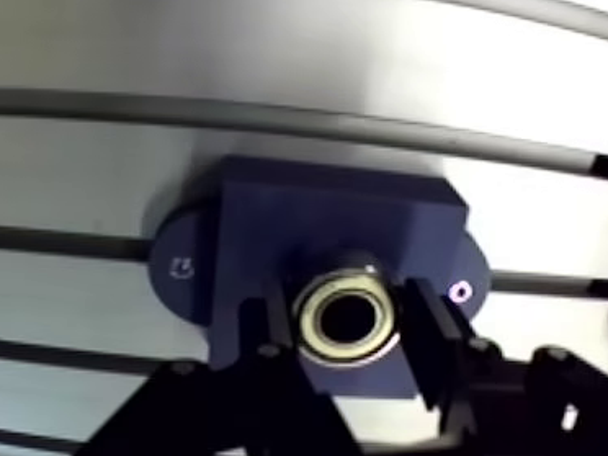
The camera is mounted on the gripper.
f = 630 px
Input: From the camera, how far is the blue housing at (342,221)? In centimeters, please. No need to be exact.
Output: Approximately 18 centimeters.
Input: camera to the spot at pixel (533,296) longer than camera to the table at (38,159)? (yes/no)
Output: Yes.
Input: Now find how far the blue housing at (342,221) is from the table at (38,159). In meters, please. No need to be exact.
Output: It comes to 0.10 meters.
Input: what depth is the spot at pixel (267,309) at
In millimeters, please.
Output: Depth: 160 millimeters.
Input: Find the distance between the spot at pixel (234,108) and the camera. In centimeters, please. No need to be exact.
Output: It's about 20 centimeters away.
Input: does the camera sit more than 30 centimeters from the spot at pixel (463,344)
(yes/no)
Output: No.
